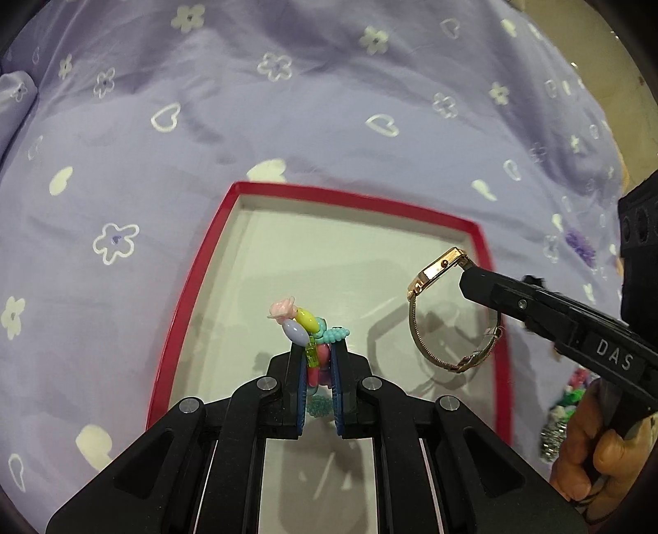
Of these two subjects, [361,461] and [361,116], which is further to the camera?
[361,116]

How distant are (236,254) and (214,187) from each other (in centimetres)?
6.6

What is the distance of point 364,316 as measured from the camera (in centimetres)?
16.7

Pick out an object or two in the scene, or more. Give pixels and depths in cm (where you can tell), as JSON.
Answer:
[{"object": "purple bedspread", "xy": [288, 102], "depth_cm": 23.1}, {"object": "red box", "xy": [358, 199], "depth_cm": 19.2}, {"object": "beaded bracelet", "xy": [306, 329]}]

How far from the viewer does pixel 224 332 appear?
14.9 centimetres

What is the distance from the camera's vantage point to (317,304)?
0.549 feet

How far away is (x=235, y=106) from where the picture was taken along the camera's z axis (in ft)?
0.71

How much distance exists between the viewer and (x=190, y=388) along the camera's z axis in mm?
127

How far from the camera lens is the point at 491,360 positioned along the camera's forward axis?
14.4cm

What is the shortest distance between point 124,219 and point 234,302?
119 millimetres

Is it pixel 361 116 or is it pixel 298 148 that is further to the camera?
pixel 361 116

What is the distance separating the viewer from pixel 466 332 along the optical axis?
0.17 m

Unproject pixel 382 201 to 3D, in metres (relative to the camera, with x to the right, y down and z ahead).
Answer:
(0.051, -0.054, 0.192)

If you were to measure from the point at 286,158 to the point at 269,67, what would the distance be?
138mm

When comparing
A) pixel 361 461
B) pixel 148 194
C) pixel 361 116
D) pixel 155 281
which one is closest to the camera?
pixel 361 461

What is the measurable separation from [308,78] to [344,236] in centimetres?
21.1

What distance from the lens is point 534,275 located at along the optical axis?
210mm

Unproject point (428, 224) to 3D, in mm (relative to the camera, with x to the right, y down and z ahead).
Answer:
(95, -39, 201)
